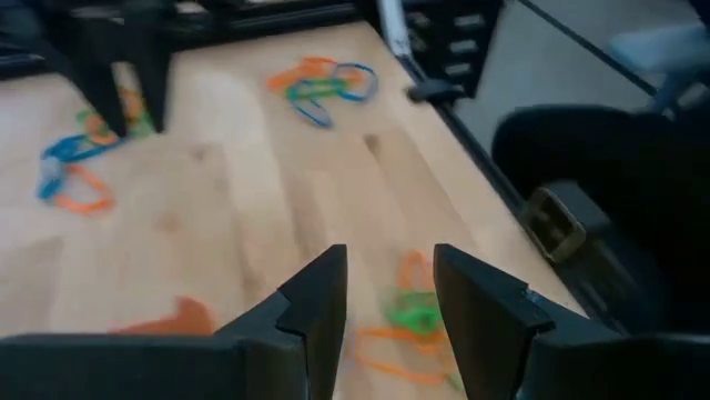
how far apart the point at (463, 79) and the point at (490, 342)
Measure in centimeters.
Around 66.4 centimeters

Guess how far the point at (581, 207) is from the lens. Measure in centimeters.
Around 25.2 centimeters

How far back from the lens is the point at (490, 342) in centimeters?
Around 7.1 centimeters

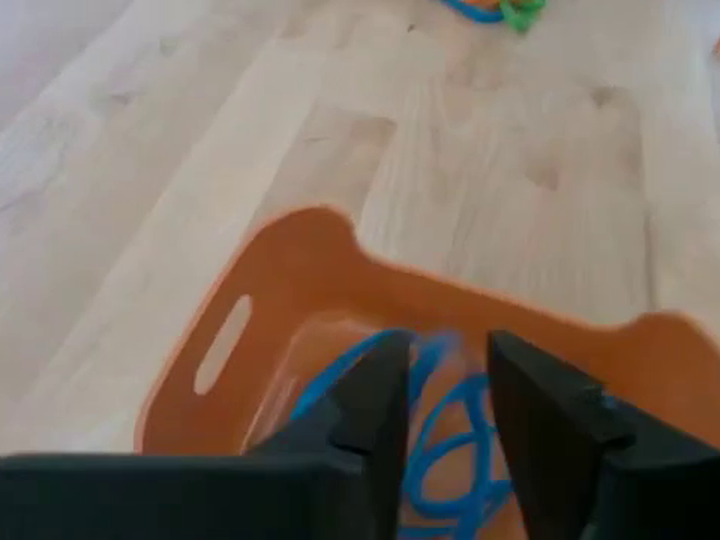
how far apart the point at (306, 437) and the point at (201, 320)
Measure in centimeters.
Around 8.9 centimeters

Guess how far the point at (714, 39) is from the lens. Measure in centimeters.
Around 32.7 centimeters

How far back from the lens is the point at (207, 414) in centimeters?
Around 15.1 centimeters

